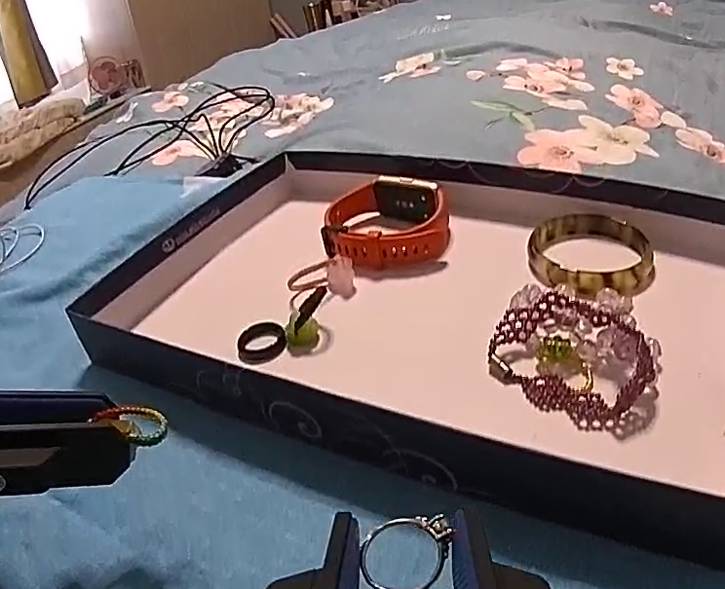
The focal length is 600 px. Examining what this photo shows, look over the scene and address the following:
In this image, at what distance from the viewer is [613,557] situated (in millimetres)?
150

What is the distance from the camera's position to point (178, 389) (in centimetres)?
24.3

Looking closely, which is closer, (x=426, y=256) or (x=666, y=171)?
(x=426, y=256)

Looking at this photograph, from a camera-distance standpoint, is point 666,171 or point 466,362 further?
point 666,171

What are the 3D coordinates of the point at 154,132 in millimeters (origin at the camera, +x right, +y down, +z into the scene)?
(-359, -288, 973)

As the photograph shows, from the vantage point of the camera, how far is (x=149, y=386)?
0.256m

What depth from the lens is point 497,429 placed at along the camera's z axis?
7.89 inches

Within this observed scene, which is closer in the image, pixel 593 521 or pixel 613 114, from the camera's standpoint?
pixel 593 521

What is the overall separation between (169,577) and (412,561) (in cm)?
8.0

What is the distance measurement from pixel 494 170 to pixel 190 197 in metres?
0.219

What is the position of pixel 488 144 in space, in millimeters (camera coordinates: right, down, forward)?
(116, -143, 544)

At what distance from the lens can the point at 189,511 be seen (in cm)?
19.3

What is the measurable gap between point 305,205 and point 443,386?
0.637ft

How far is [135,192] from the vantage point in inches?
18.57

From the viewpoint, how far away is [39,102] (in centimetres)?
223.4

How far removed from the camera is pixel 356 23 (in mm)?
1476

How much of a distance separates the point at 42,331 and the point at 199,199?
0.147m
